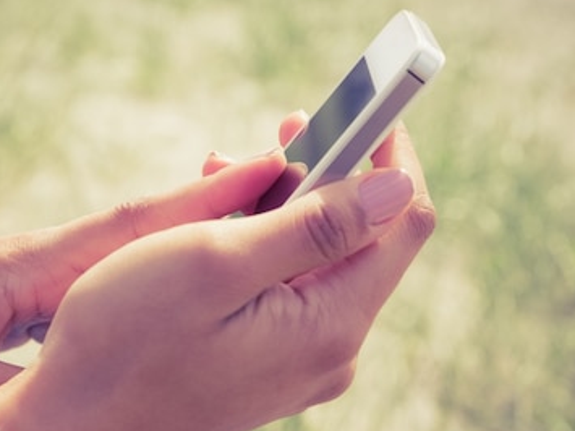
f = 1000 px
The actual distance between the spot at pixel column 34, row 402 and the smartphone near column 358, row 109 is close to 14.1 cm.
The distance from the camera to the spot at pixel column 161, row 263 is 30.2 cm.
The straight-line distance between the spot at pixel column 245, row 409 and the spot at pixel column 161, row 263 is 5.8 cm.
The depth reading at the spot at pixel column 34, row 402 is 29.8 cm.
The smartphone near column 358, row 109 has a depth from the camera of 33.2 cm.
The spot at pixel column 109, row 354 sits 30.0 cm from the camera.
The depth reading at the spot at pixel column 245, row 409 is 32.2 cm.
